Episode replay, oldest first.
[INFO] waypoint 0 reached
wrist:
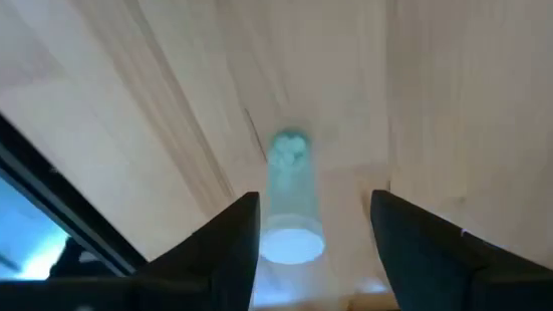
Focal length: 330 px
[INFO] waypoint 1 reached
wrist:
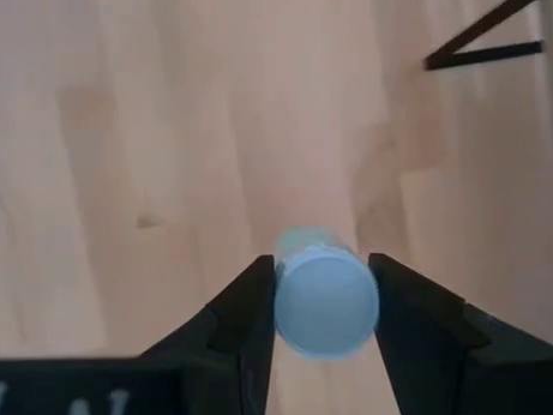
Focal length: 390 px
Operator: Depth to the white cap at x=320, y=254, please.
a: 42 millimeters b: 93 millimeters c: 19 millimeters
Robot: b: 93 millimeters
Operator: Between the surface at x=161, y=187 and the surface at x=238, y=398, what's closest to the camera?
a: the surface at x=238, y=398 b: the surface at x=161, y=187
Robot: a: the surface at x=238, y=398
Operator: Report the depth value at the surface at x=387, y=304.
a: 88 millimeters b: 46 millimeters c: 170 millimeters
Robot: a: 88 millimeters
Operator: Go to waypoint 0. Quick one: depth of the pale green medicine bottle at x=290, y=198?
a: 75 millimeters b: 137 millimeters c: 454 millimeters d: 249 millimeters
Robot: b: 137 millimeters
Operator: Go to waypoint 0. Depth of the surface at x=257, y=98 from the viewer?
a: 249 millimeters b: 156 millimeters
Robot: b: 156 millimeters
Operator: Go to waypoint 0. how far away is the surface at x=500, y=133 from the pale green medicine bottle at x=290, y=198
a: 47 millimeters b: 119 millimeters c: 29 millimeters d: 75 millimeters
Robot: b: 119 millimeters
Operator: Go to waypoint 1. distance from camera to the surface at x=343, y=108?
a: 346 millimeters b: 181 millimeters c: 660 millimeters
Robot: a: 346 millimeters
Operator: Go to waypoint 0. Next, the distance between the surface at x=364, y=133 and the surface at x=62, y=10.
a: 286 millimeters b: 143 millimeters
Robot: b: 143 millimeters
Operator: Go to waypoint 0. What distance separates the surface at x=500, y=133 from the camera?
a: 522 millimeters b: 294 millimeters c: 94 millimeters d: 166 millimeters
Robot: d: 166 millimeters
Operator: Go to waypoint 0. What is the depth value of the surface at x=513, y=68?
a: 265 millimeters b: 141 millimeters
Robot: b: 141 millimeters
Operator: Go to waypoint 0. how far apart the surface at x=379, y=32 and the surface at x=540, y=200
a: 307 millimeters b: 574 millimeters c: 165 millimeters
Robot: c: 165 millimeters
